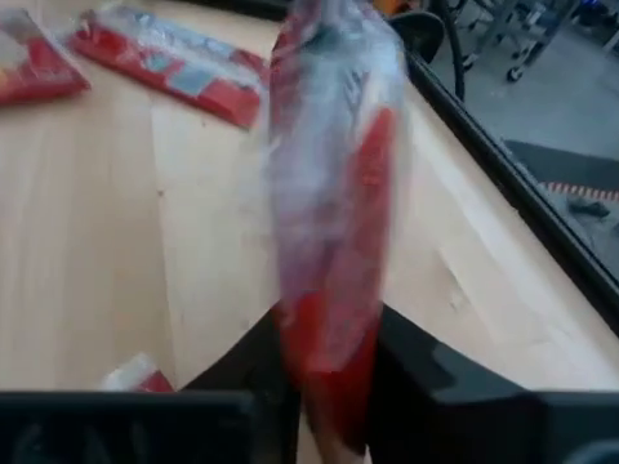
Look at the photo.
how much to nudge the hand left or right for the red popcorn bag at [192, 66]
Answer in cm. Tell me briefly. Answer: Roughly 8.3cm to the left.
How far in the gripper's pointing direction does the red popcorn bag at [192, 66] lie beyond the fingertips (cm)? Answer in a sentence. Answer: The red popcorn bag at [192, 66] is 26.6cm ahead.
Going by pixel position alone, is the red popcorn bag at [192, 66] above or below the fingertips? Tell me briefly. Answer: In the 2D image, the red popcorn bag at [192, 66] is above the fingertips.
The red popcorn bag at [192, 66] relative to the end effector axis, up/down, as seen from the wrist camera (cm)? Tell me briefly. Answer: Roughly 6.5cm up.
